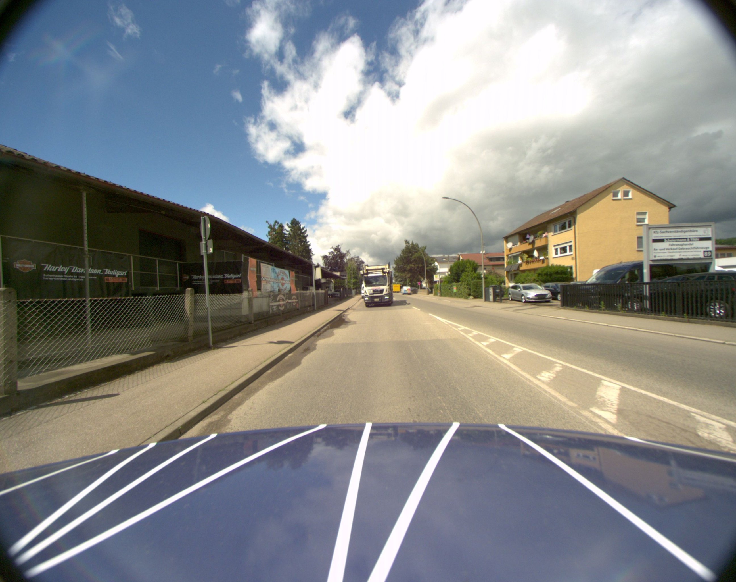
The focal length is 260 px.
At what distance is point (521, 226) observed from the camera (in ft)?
137

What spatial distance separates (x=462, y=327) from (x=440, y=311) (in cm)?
691

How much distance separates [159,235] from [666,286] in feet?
67.8

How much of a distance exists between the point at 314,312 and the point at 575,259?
95.0 feet

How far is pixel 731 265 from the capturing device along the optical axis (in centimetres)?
2246

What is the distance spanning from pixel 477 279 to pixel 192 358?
28084 millimetres

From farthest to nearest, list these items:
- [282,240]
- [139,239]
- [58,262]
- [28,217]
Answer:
[282,240]
[139,239]
[28,217]
[58,262]

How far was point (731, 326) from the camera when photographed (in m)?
8.05

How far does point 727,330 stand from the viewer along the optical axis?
25.4 ft

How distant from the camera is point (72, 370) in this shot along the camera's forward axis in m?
4.83

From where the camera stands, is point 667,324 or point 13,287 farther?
point 667,324

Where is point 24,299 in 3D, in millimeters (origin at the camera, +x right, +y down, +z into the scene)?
(-7894, 128, 5912)

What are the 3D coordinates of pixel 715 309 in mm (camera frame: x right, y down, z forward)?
(11993, 543, 8970)

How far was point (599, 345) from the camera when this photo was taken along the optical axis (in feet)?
22.3

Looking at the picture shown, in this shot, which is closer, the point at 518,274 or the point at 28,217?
the point at 28,217

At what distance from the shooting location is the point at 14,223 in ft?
22.9

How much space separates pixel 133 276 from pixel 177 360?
503 centimetres

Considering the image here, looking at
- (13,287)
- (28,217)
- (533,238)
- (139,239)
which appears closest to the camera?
(13,287)

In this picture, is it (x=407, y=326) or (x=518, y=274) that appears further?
(x=518, y=274)

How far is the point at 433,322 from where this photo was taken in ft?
39.1

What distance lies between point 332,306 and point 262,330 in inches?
575

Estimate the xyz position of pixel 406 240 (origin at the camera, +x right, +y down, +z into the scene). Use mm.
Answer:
(8809, -12636, 61063)

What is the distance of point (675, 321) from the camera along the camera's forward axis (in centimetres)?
904
